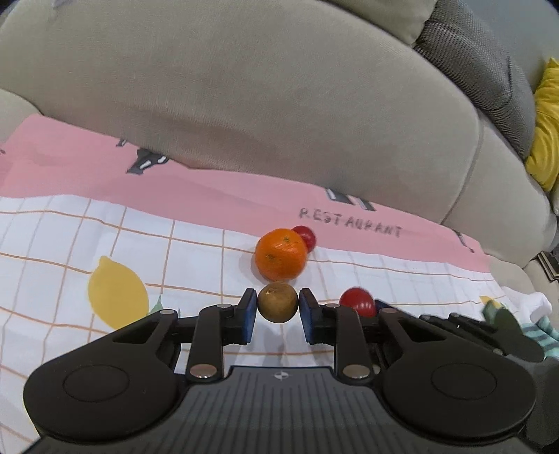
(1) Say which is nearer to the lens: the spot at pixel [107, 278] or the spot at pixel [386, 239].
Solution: the spot at pixel [107, 278]
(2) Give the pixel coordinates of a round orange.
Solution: [280, 254]
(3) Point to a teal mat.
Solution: not visible
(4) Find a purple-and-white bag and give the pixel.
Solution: purple-and-white bag not found
